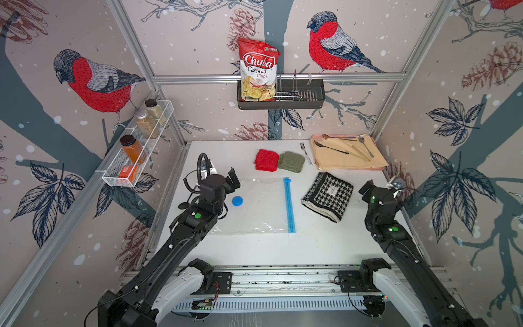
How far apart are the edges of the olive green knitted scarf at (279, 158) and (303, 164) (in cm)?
13.8
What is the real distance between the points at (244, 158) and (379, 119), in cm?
81.4
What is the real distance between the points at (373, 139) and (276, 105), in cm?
69.3
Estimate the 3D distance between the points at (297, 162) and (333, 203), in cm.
28.1
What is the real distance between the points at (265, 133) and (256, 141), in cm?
7.6
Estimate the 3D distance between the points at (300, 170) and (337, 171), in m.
0.21
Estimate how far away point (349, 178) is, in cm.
106.1
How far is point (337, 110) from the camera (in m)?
1.16
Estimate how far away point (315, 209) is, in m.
0.92
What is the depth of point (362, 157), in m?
1.14
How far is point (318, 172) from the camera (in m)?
1.07
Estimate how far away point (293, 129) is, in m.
1.25
